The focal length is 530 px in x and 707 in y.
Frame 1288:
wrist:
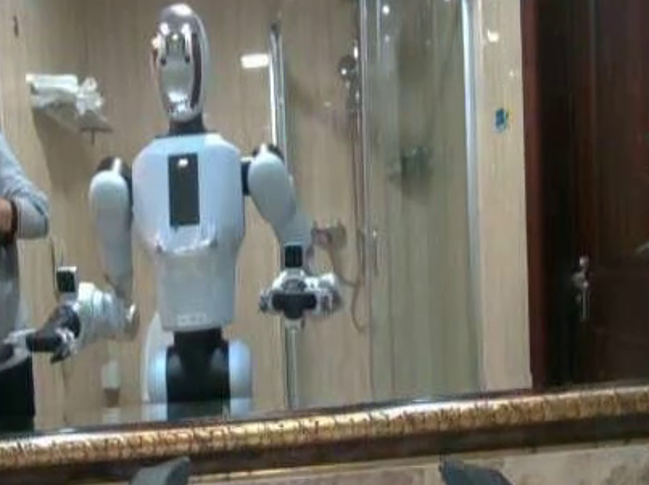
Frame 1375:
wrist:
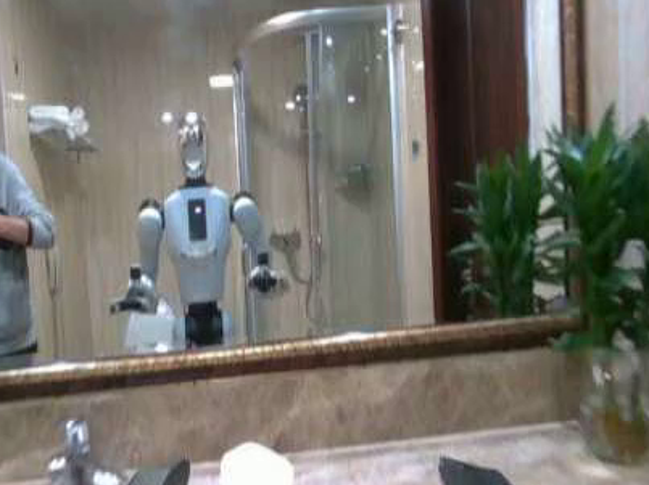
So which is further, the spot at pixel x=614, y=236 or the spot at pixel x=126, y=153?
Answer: the spot at pixel x=126, y=153
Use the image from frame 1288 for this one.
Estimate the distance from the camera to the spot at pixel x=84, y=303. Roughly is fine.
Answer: about 1.1 metres
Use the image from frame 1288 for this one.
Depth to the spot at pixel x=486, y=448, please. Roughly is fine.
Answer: about 0.6 metres
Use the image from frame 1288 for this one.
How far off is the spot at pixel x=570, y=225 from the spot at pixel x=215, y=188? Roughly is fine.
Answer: about 1.1 metres
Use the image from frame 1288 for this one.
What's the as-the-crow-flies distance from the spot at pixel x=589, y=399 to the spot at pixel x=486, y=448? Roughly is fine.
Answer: about 0.1 metres
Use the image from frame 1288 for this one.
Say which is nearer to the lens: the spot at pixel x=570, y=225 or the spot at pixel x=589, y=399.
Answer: the spot at pixel x=589, y=399
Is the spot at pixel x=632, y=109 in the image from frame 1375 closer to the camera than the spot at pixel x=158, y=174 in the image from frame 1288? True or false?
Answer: true
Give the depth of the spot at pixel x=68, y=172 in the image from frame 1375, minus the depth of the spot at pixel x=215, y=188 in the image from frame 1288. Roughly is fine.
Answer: 1.7 metres
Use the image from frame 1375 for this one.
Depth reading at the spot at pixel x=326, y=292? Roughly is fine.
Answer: about 3.3 metres
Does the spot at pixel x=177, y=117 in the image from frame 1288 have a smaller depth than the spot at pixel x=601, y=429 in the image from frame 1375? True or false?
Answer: false
